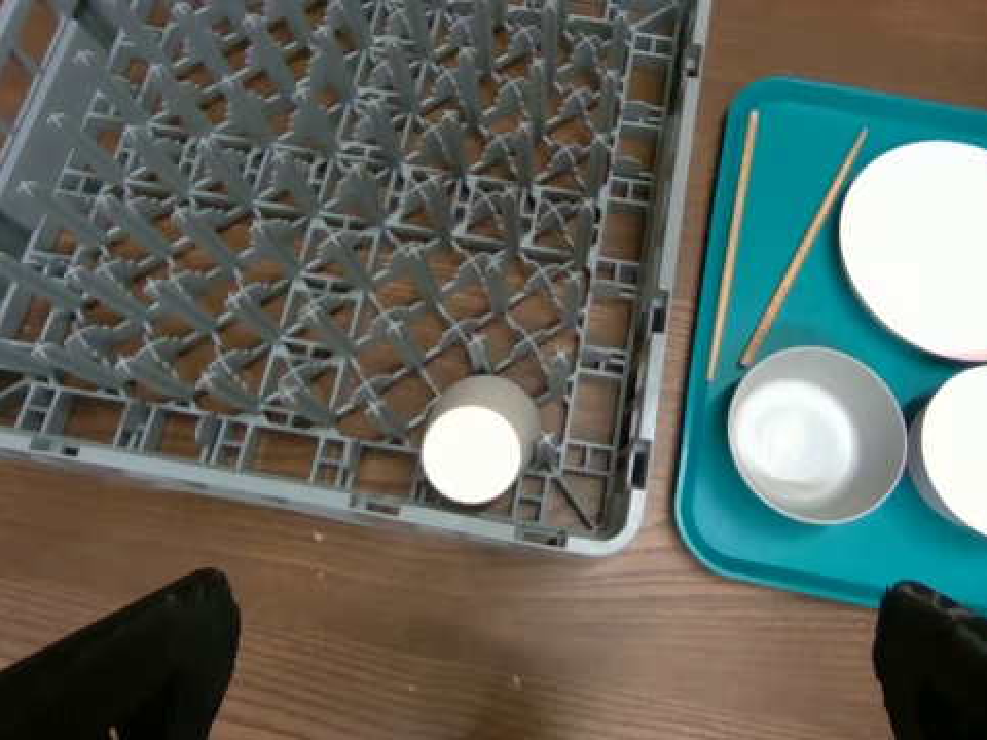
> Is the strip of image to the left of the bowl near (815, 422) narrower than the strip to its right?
no
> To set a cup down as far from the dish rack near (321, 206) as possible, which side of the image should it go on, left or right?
right
